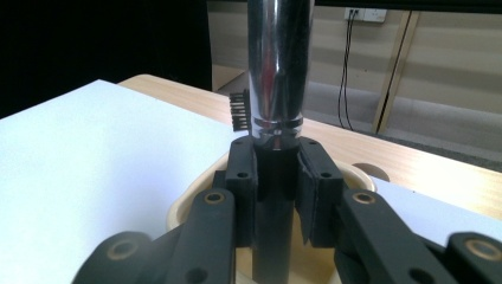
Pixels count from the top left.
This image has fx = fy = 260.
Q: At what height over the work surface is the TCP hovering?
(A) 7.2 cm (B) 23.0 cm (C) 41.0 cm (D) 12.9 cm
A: D
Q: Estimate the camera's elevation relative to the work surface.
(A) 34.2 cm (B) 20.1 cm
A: B
